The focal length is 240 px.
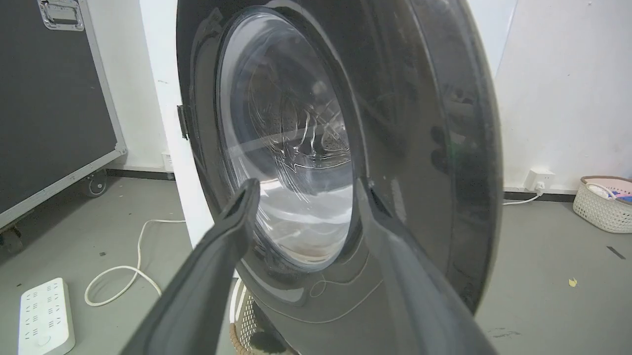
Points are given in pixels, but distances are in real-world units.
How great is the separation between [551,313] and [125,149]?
166.6 cm

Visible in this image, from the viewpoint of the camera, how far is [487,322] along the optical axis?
0.579 meters

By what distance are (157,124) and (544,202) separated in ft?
5.870

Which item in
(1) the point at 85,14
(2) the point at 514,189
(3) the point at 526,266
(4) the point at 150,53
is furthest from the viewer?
(2) the point at 514,189

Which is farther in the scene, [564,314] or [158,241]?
[158,241]

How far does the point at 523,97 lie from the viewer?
89.1 cm

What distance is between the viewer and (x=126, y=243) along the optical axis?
79.5cm

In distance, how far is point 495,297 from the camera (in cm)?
65.0

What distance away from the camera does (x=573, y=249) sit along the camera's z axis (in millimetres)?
802

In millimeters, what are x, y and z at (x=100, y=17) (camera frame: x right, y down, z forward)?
(-812, -596, 869)

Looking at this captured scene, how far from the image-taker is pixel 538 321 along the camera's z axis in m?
0.583

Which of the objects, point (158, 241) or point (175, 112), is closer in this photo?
point (175, 112)

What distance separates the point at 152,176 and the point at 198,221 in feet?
2.656

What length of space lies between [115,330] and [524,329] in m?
0.993

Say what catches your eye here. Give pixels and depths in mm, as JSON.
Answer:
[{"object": "black wheeled case", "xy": [55, 98], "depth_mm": 775}]

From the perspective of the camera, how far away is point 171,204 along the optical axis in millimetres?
1002

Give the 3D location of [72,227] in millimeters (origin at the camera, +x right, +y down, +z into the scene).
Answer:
(-902, 206, 863)

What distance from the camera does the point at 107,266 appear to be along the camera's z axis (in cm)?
70.7
